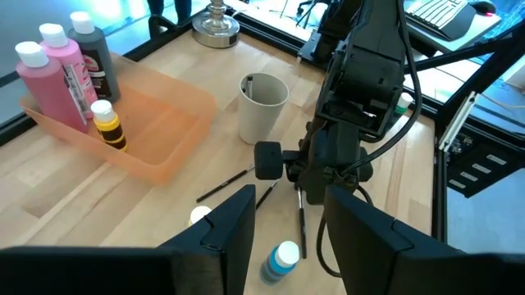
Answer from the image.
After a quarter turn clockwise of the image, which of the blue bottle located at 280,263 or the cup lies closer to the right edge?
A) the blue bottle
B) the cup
B
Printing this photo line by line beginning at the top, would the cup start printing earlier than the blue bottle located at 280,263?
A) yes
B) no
A
